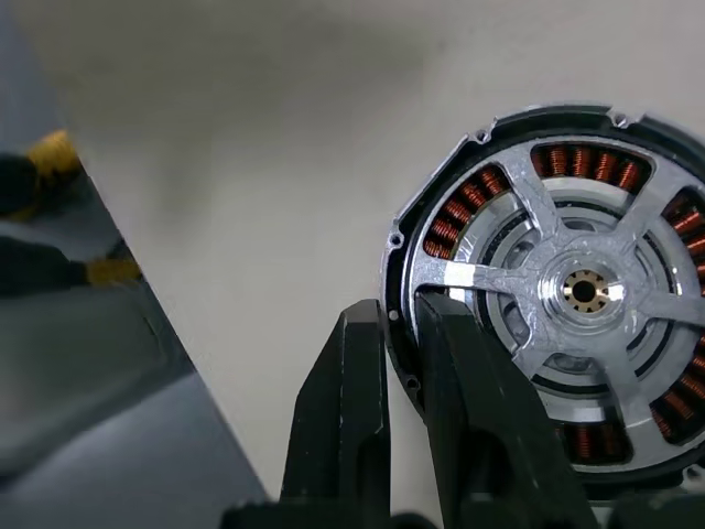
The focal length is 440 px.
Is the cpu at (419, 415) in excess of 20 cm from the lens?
I can't tell, because I don't see any cpu.
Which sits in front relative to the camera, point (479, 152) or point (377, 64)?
point (479, 152)
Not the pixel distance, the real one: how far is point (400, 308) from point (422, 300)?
about 0.7 cm
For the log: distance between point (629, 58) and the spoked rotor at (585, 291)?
about 8.5 cm
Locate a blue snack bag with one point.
There isn't a blue snack bag in this view.
